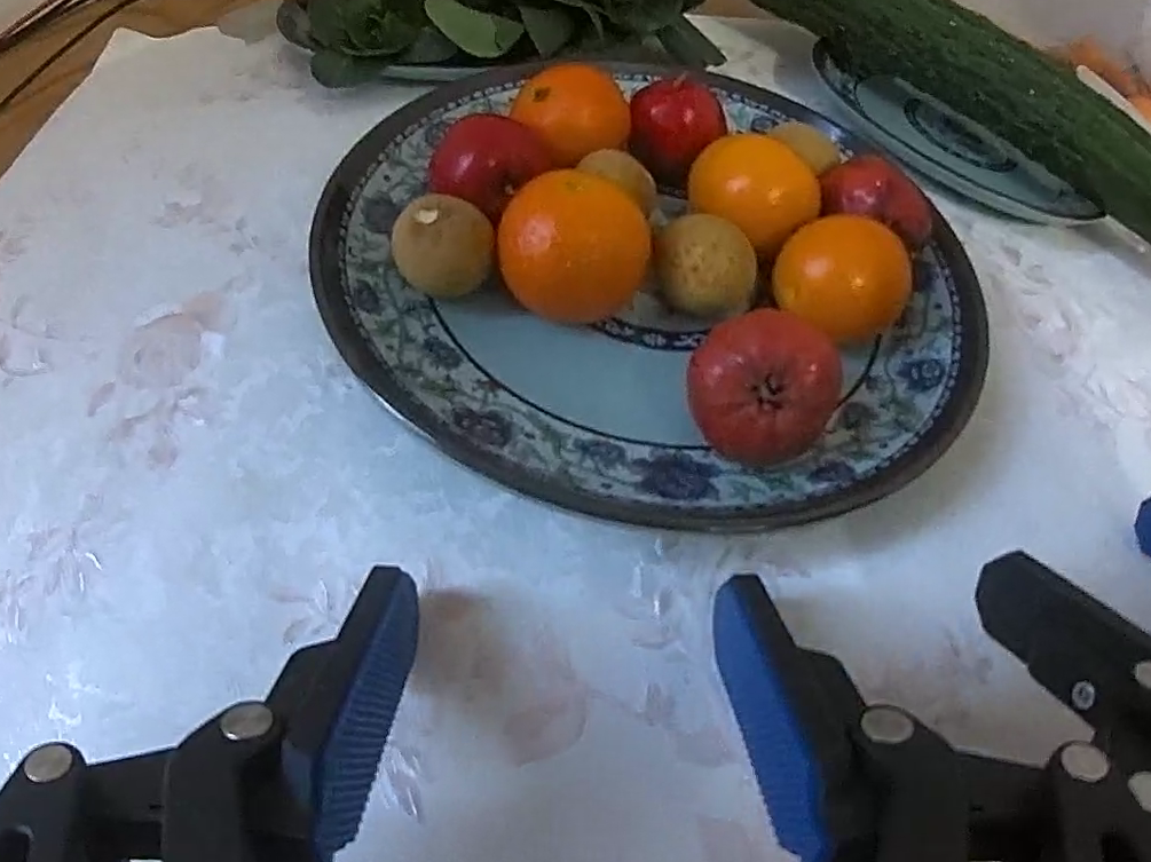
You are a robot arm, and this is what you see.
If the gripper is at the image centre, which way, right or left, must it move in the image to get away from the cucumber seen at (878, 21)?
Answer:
Left
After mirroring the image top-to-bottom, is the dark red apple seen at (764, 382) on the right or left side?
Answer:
Right
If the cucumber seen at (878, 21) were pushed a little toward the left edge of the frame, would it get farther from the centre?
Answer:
No
